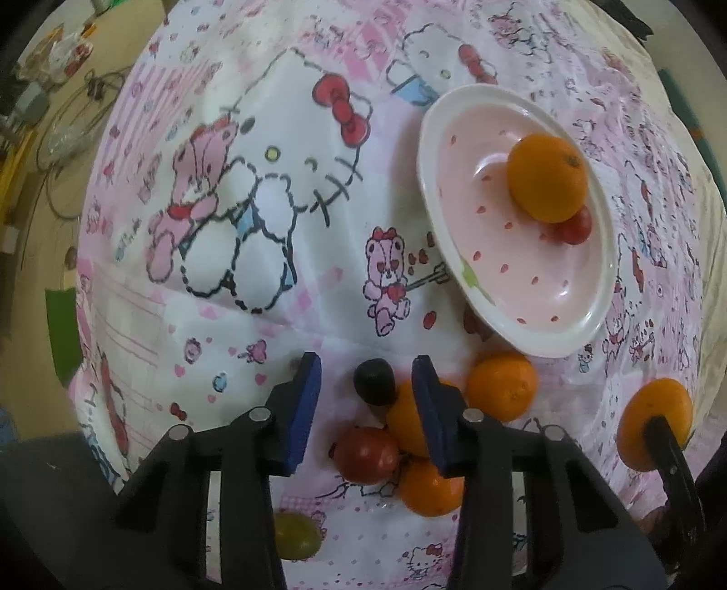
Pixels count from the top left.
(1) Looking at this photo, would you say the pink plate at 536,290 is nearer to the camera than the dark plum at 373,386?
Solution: no
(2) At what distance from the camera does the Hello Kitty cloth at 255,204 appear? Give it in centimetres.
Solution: Approximately 10.9 cm.
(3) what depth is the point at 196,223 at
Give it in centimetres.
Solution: Somewhere near 10.4 cm.
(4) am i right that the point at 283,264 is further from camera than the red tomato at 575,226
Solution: no
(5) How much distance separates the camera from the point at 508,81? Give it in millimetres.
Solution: Its depth is about 176 mm.
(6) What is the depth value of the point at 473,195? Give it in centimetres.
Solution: Maybe 16.5 cm.
